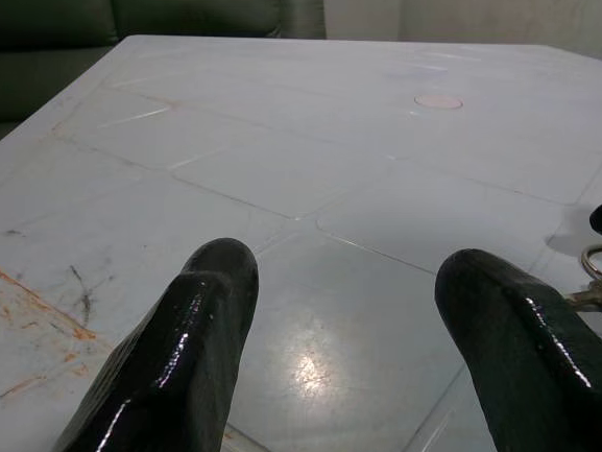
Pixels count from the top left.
Could you estimate how far the surface at 328,139 is from the camera in mm? Answer in JSON.
=> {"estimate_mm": 345}
How far from the surface at 49,369 is the surface at 490,131 in mm? Answer in JSON.
=> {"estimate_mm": 362}
I need to know if the surface at 490,131 is closer than 150mm to the camera. Answer in JSON.
=> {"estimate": false}
Distance from camera: which is greater, the surface at 214,304 or the surface at 49,369? Answer in JSON.
=> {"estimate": "surface at 49,369"}
From the surface at 328,139, how far is the surface at 214,304 in mm? Answer in JSON.
=> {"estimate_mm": 288}
Along the viewing direction, how far away is the surface at 283,282 in mm? Answer in JSON.
=> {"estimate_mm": 191}
Need to know if the surface at 110,338 is further from the camera than the surface at 127,77. Answer in JSON.
=> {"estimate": false}
Find the real distance, not the image one, between the surface at 283,282 and the surface at 110,338. In mm, please. Answer in JSON.
=> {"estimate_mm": 72}
